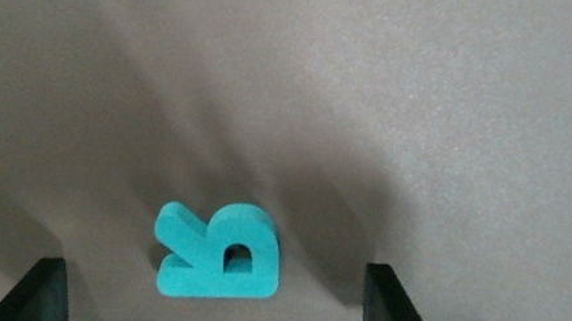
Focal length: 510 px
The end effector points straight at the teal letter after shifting 0.2 cm to the right and 2.2 cm up.
